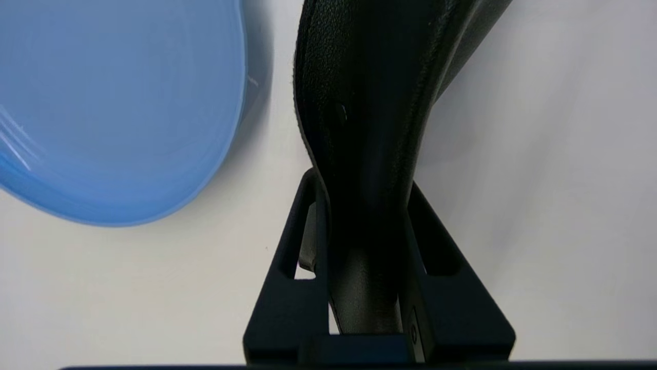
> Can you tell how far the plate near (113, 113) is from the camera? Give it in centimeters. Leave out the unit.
19.5
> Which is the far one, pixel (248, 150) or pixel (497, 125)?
pixel (248, 150)
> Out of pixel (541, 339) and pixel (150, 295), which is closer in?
pixel (541, 339)
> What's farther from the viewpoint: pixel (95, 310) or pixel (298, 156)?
pixel (95, 310)
